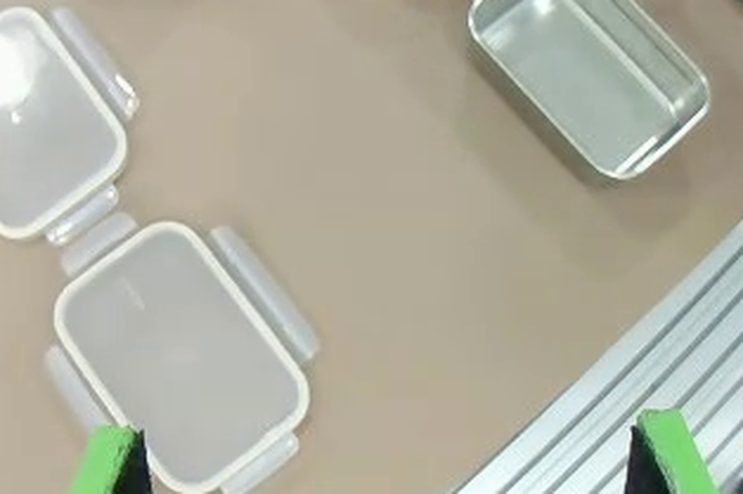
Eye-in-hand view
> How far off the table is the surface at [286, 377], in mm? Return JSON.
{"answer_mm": 0}
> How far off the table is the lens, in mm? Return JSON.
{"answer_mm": 632}
